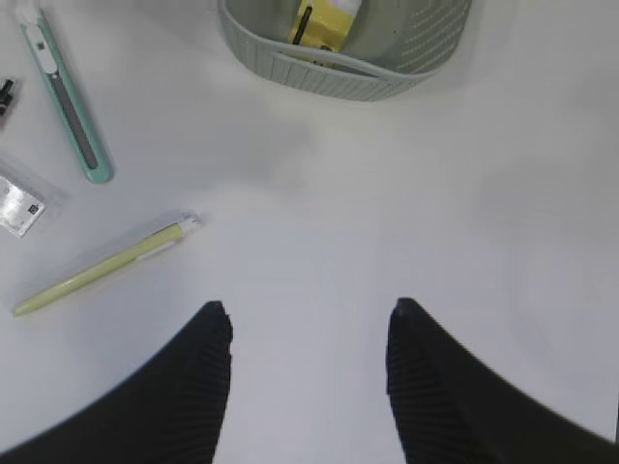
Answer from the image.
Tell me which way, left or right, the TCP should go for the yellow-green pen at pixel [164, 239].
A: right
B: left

B

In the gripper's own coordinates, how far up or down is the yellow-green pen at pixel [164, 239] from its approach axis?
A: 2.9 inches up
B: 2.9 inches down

B

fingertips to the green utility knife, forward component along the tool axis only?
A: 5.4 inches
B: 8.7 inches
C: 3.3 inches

B

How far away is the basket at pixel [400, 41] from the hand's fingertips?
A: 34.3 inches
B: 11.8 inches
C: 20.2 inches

B

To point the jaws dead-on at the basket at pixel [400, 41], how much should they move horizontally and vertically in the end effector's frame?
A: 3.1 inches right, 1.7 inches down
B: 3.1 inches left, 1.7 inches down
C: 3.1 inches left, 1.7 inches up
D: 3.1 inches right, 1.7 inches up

D

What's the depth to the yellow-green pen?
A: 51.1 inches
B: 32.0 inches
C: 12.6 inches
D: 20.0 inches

C

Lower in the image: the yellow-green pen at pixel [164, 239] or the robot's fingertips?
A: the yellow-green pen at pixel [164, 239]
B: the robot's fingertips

B

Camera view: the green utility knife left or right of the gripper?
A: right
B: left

B

